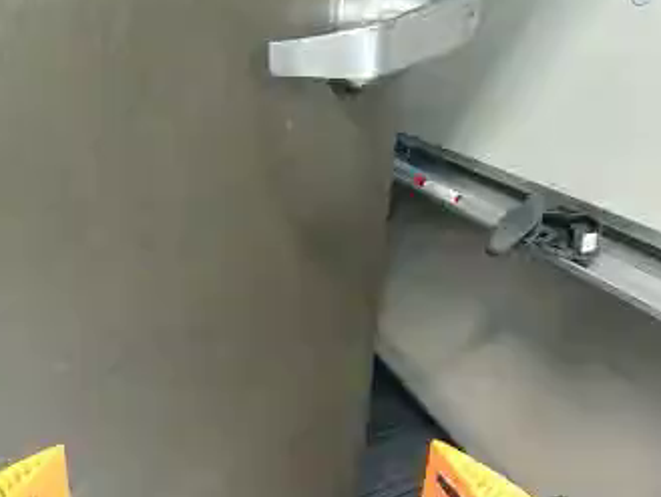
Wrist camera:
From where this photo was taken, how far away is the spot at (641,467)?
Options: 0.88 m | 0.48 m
0.88 m

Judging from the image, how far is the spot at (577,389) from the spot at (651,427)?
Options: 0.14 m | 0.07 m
0.14 m

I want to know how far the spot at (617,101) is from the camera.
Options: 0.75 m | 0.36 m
0.75 m

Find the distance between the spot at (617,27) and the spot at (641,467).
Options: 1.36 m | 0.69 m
0.69 m

